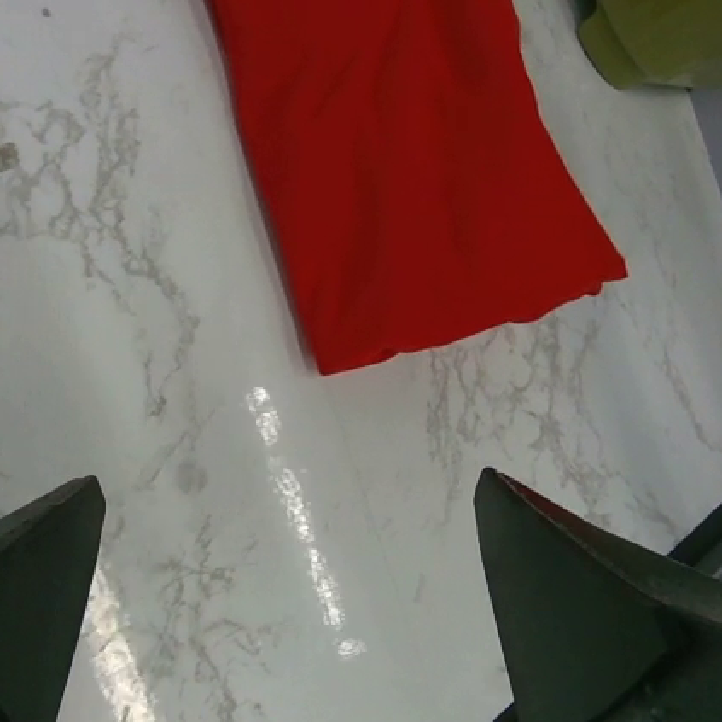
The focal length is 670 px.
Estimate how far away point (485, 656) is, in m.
0.335
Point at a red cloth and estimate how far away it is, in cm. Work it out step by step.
Position in the image: (432, 222)
Endpoints: (262, 194), (535, 105)
Apparent size = √((535 − 262)² + (194 − 105)²) = 287 px
Physical size ≈ 13.0 cm
Distance = focal length × physical size ÷ apparent size = 670 × 13.0 ÷ 287 = 30.3 cm
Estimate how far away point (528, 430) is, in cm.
38.4
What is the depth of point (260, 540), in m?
0.272
